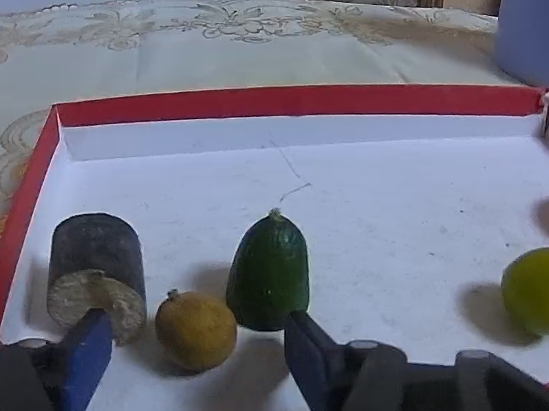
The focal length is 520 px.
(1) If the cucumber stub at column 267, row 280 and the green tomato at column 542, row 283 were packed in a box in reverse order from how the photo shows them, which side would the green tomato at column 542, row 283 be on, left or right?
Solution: left
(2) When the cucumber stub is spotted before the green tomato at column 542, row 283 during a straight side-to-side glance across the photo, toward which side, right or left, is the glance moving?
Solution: right
